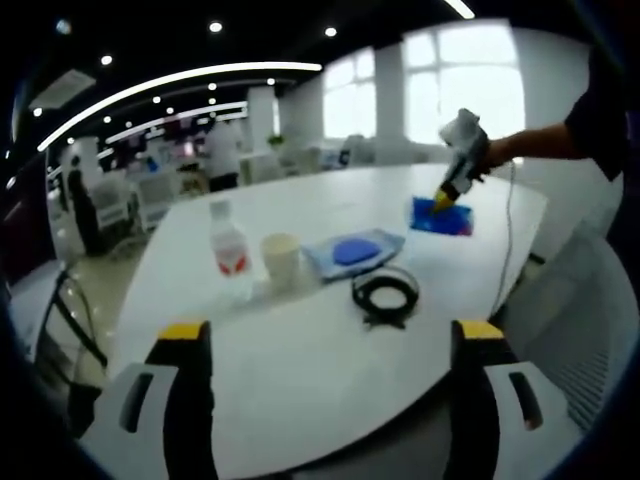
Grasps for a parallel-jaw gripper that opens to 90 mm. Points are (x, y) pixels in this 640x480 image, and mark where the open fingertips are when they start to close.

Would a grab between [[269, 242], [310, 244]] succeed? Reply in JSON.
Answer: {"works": false, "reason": "slips"}

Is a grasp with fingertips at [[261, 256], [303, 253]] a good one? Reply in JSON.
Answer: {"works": true}

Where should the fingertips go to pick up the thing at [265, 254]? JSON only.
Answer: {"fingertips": [[259, 264], [302, 253]]}

